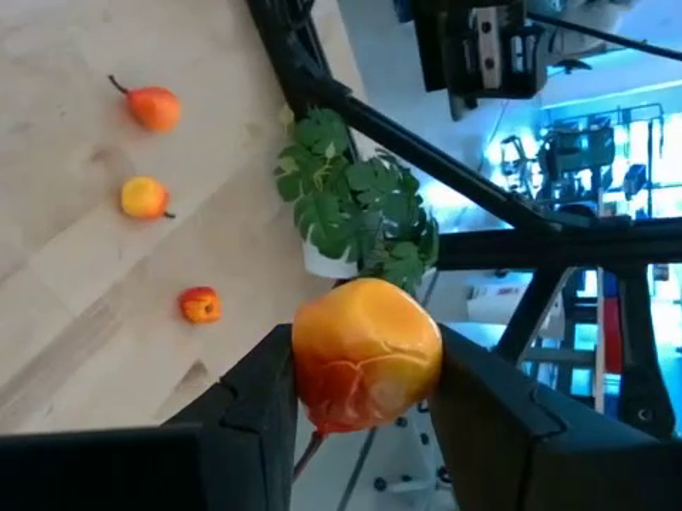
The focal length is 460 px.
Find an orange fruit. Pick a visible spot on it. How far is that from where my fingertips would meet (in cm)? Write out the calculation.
Where the fingertips would meet: pixel (363, 340), depth ≈ 11.0 cm
Orange fruit: pixel (365, 334), depth ≈ 8.7 cm
Ahead = object depth − fingertip depth = 8.7 − 11.0 = -2.3 cm
Right of the fingertips ≈ -0.2 cm
Down from the fingertips ≈ -0.5 cm
Total distance = √(ahead² + right² + down²) = √((-2.3)² + (-0.2)² + (-0.5)²) = 2.4 cm
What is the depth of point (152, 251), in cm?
33.3
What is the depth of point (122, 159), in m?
0.314
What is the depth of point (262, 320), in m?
0.432
